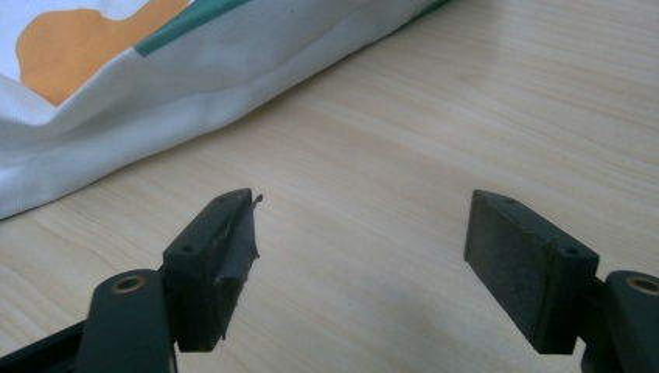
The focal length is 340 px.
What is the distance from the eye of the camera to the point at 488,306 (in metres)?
0.146

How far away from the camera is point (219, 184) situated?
7.04 inches

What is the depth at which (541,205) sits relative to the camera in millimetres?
167

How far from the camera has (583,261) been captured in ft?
0.211
